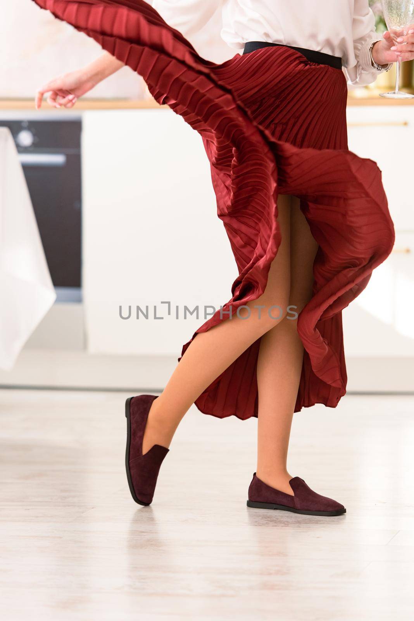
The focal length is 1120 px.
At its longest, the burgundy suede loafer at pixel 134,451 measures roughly 24 centimetres.
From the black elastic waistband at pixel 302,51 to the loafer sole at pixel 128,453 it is 96 centimetres.
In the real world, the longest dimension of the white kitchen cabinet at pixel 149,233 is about 83 centimetres.
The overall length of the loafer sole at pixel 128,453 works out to 24 centimetres.
